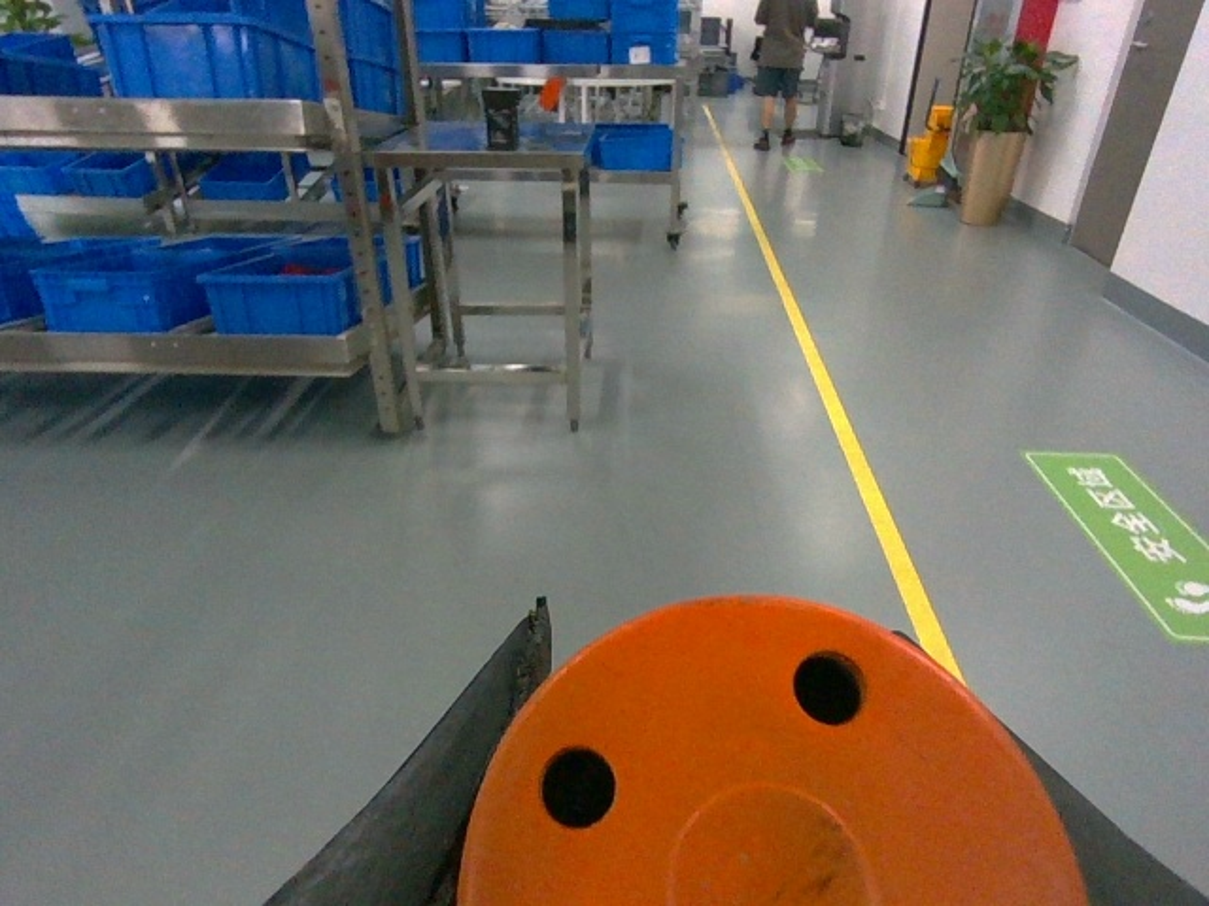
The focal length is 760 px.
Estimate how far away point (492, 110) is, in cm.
188.4
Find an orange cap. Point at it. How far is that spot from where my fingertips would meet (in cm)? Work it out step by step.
Where the fingertips would meet: at (685, 642), depth ≈ 10.1 cm
Orange cap: at (764, 774), depth ≈ 6.7 cm
Ahead = object depth - fingertip depth = 6.7 - 10.1 = -3.4 cm
Right of the fingertips ≈ 0.4 cm
Down from the fingertips ≈ 0.4 cm
Distance = √(ahead² + right² + down²) = √((-3.4)² + 0.4² + 0.4²) = 3.4 cm
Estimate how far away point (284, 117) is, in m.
1.66
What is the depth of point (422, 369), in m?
2.21
